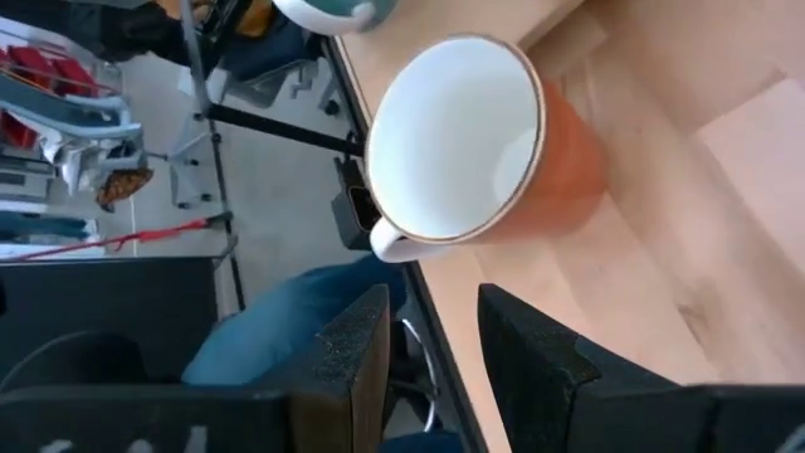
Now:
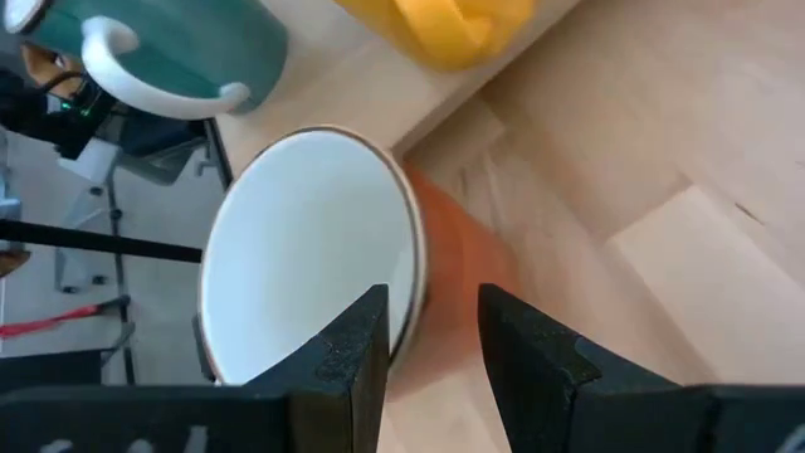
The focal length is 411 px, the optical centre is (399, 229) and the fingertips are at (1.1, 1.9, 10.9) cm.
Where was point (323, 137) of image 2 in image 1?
[469, 42]
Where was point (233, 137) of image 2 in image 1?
[358, 52]
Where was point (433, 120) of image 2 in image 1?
[541, 29]
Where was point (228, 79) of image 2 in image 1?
[360, 0]
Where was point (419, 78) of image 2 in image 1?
out of view
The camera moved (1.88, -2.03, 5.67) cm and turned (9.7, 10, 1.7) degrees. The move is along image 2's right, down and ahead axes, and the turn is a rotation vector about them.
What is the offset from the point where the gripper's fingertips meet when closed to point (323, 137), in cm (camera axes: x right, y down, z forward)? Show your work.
Same point in image 1: (469, 42)
Lens distortion: small
With the camera's turn undone = (469, 42) rotated by (-9.7, -10, -1.7) degrees = (390, 122)
Parallax in x = 390 - 323 = 67 px
Pixels from centre = 390 - 399 = -9 px
Depth = (focal length * move right - pixels from centre * move ahead) / parallax = (411 * 1.88 - (-9) * 5.67) / 67 = (772.68 - (-51.03)) / 67 = 823.71 / 67 = 12.3 cm
Right of the camera = (x - centre x) * depth / focal length = (323 - 399) * 12.3 / 411 = -2.3 cm
Down from the camera = (y - centre y) * depth / focal length = (137 - 229) * 12.3 / 411 = -2.8 cm
Offset = (right, down, depth) - fingertips = (-2.3, -2.8, 12.3) - (1.1, 1.9, 10.9) = (-3.4, -4.7, 1.4) cm
Would the fingertips close on that exact spot? no
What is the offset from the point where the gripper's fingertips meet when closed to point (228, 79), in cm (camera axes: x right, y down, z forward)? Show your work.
Same point in image 1: (360, 0)
Lens distortion: small
With the camera's turn undone = (360, 0) rotated by (-9.7, -10, -1.7) degrees = (286, 81)
Parallax in x = 286 - 228 = 58 px
Pixels from centre = 286 - 399 = -113 px
Depth = (focal length * move right - pixels from centre * move ahead) / parallax = (411 * 1.88 - (-113) * 5.67) / 58 = (772.68 - (-640.71)) / 58 = 1413.39 / 58 = 24.4 cm
Right of the camera = (x - centre x) * depth / focal length = (228 - 399) * 24.4 / 411 = -10.2 cm
Down from the camera = (y - centre y) * depth / focal length = (79 - 229) * 24.4 / 411 = -8.9 cm
Offset = (right, down, depth) - fingertips = (-10.2, -8.9, 24.4) - (1.1, 1.9, 10.9) = (-11.3, -10.8, 13.5) cm
Would the fingertips close on that exact spot? no
